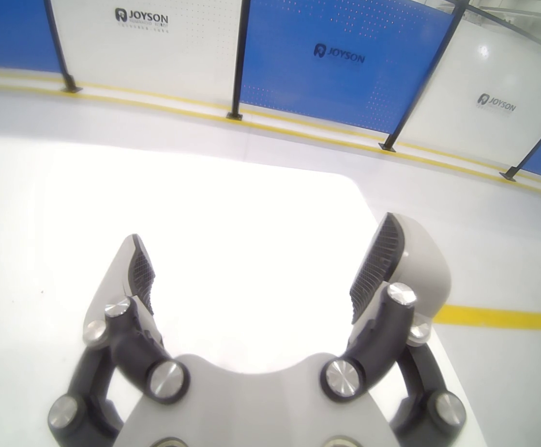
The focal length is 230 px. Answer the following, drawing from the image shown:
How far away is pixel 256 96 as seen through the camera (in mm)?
1961

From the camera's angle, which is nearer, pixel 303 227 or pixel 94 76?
pixel 303 227

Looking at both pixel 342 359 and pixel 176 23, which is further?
pixel 176 23

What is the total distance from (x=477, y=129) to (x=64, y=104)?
11.590 ft

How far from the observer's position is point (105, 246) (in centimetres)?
24.7

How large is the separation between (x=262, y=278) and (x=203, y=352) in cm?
9.3

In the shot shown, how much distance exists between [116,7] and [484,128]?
10.370ft

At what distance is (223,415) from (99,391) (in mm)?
50

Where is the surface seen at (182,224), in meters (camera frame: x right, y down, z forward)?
(-0.113, 0.002, 0.291)

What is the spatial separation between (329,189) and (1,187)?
0.47 m

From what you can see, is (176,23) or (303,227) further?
(176,23)

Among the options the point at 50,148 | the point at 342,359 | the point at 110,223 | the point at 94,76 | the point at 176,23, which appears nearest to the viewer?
the point at 342,359

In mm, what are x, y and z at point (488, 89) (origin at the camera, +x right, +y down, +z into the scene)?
(1775, -1089, 1814)

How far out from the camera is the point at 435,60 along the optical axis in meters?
1.71

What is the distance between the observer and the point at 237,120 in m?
1.99

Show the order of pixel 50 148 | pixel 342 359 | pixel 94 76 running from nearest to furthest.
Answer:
pixel 342 359
pixel 50 148
pixel 94 76

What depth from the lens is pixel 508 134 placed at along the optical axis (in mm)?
2058

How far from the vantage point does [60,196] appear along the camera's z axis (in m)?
0.28

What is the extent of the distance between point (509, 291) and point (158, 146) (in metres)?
2.34

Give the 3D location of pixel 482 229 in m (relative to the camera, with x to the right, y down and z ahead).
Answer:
(1.518, 0.045, 1.652)

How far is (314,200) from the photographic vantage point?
0.38m

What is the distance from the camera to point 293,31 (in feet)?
5.34

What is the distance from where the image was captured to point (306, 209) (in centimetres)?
35.5
